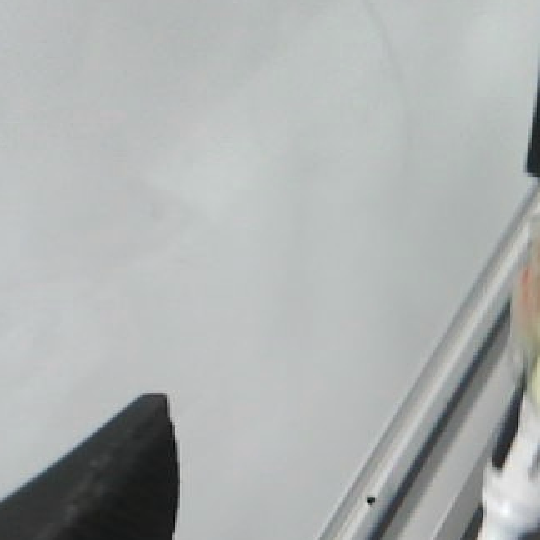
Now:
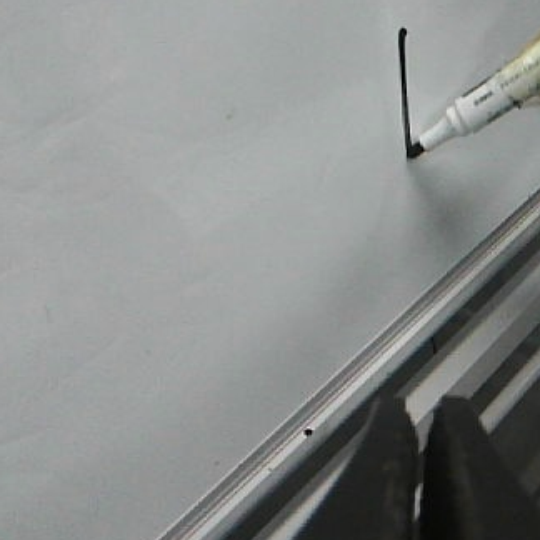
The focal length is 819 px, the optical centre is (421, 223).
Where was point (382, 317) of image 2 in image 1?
[424, 343]
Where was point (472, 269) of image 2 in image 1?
[516, 245]
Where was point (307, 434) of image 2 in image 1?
[370, 502]
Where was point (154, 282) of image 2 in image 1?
hidden
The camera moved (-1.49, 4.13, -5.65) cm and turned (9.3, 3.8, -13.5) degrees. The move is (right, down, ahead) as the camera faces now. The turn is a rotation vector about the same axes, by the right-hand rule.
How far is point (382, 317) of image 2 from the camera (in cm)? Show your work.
In image 1: (424, 343)
Lens distortion: small
Without the rotation = (424, 343) rotated by (-9.3, -3.8, 13.5) degrees = (324, 473)
Parallax in y = 473 − 317 = 156 px
Pixels from centre = 473 − 223 = 250 px
Depth = (focal length × move down − pixels from centre × move ahead) ÷ parallax = (819 × 4.13 − 250 × (-5.65)) ÷ 156 = (3382.47 − (-1412.5)) ÷ 156 = 4794.97 ÷ 156 = 30.7 cm
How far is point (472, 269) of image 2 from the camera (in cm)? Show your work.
In image 1: (516, 245)
Lens distortion: small
Without the rotation = (516, 245) rotated by (-9.3, -3.8, 13.5) degrees = (439, 394)
Parallax in y = 394 − 269 = 125 px
Pixels from centre = 394 − 223 = 171 px
Depth = (focal length × move down − pixels from centre × move ahead) ÷ parallax = (819 × 4.13 − 171 × (-5.65)) ÷ 125 = (3382.47 − (-966.15)) ÷ 125 = 4348.62 ÷ 125 = 34.8 cm
